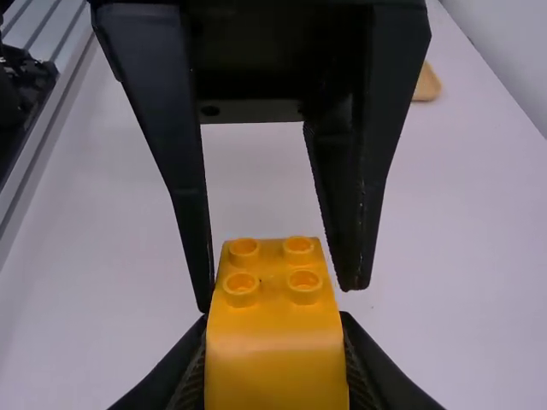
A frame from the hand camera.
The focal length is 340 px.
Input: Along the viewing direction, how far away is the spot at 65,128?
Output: Roughly 16.2 in.
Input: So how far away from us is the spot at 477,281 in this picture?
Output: Roughly 13.2 in.
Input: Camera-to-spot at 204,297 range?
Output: Roughly 3.7 in.
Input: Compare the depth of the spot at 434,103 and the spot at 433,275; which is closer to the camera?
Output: The spot at 433,275.
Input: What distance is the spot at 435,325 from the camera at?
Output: Roughly 12.0 in.
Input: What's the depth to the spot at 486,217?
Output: Roughly 15.1 in.
